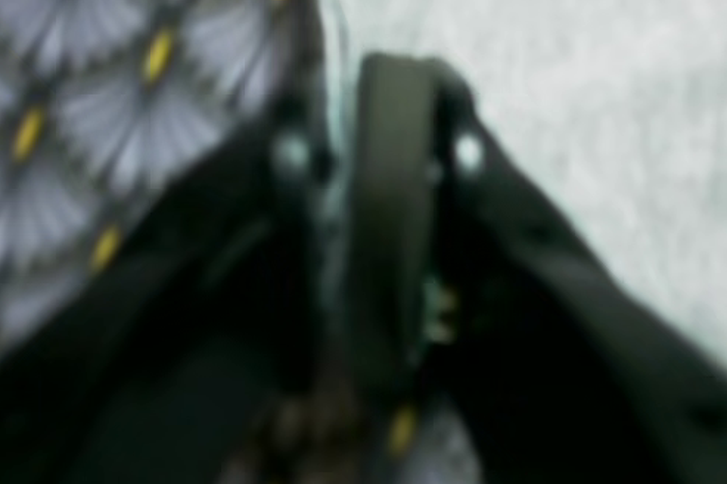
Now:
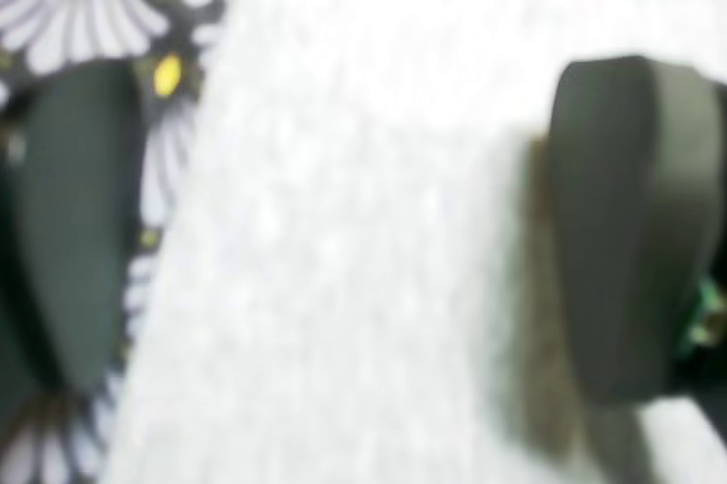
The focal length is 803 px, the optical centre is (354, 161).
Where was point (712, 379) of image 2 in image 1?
on the gripper
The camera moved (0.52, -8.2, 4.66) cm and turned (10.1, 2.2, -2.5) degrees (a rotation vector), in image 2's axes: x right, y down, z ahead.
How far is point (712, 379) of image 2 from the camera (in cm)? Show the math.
In image 1: it moves with the camera, so can't triangulate
Depth ≈ 8.7 cm
